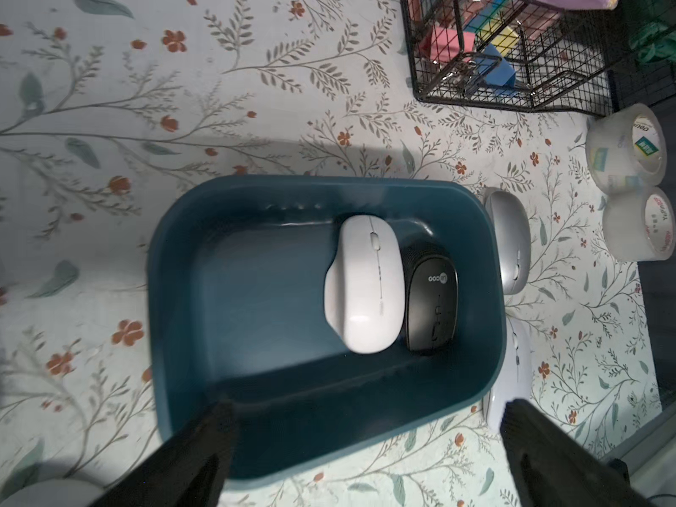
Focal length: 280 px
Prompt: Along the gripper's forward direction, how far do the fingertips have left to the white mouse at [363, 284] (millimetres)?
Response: 125 mm from the fingertips.

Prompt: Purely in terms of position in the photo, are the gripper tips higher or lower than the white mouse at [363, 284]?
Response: The gripper tips are lower in the photo.

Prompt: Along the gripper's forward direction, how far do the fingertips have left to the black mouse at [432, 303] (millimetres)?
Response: 141 mm from the fingertips.

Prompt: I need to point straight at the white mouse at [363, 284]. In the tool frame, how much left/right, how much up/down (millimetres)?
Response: The alignment correction needed for the white mouse at [363, 284] in the end effector's frame is 1 mm to the left and 33 mm down.

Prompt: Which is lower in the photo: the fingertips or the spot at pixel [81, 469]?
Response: The spot at pixel [81, 469] is lower in the photo.

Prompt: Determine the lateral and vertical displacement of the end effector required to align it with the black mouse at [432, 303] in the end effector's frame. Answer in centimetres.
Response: Go 5.9 cm to the right and 6.1 cm down.

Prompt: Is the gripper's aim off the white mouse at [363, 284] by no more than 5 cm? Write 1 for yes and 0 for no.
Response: 1

